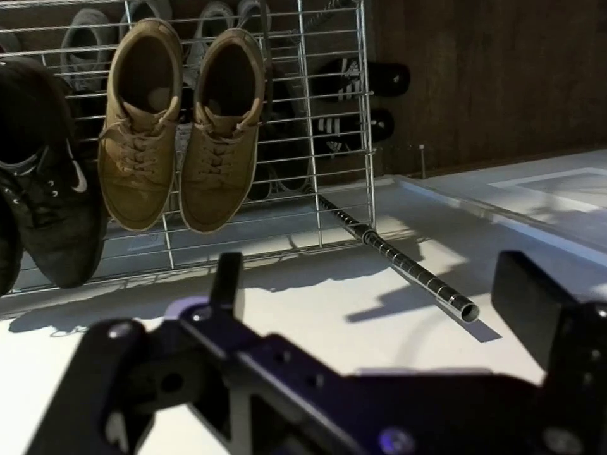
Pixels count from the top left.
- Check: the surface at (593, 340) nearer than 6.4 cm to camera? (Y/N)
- N.
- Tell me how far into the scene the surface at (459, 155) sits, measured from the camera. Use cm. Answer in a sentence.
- The z-distance from the camera to the surface at (459, 155) is 134.1 cm.
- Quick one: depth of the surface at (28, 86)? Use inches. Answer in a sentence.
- Along the camera's viewing axis, the surface at (28, 86) is 21.1 in out.
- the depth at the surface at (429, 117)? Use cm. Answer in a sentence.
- Looking through the camera, the surface at (429, 117) is about 129.2 cm away.
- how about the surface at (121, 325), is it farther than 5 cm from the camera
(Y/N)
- Y.
